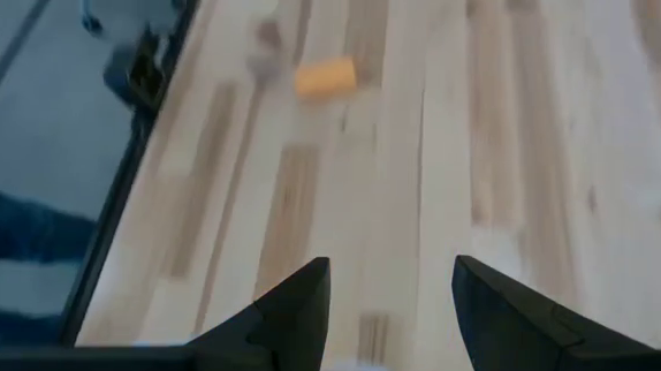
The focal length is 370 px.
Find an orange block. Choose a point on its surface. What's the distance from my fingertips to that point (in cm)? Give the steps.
Where the fingertips would meet: at (392, 274), depth ≈ 10.9 cm
Orange block: at (325, 80), depth ≈ 37.3 cm
Ahead = object depth − fingertip depth = 37.3 − 10.9 = 26.4 cm
Right of the fingertips ≈ -4.2 cm
Down from the fingertips ≈ -14.9 cm
Distance = √(ahead² + right² + down²) = √(26.4² + (-4.2)² + (-14.9)²) = 30.6 cm
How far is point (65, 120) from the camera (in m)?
1.501
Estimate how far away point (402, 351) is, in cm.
28.1
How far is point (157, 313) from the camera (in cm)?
30.6
